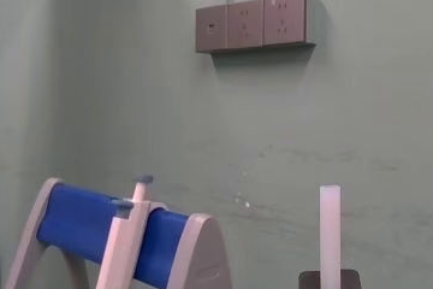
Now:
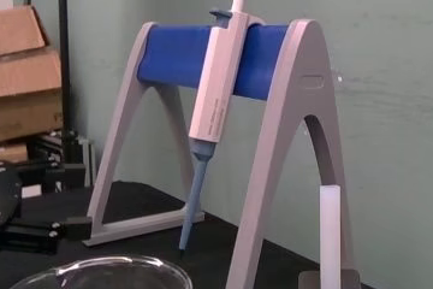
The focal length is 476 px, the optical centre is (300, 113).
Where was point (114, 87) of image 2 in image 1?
[14, 191]
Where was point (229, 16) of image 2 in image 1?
[130, 207]
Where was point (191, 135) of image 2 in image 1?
out of view
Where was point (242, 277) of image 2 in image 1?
out of view
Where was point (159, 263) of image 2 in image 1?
out of view
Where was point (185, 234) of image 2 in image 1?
out of view
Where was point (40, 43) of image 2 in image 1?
out of view
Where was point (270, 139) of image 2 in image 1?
out of view
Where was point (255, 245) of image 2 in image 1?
out of view
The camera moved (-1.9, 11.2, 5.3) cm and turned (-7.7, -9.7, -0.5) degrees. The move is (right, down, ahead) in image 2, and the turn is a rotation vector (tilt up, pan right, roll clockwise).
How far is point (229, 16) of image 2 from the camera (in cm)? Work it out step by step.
In image 1: (130, 207)
Lens distortion: small
With the camera's turn undone = (130, 207) rotated by (7.7, 9.7, 0.5) degrees = (218, 138)
Disparity in y = 138 - 16 = 122 px
Pixels from centre = 138 - 113 = 25 px
Depth = (focal length · move down - pixels from centre · move ahead) / disparity = (476 · 11.2 - 25 · 5.3) / 122 = (5331.2 - 132.5) / 122 = 5198.7 / 122 = 42.6 cm
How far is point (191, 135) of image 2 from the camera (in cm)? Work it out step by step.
In image 1: out of view, so can't triangulate
Depth by eye ≈ 42.0 cm
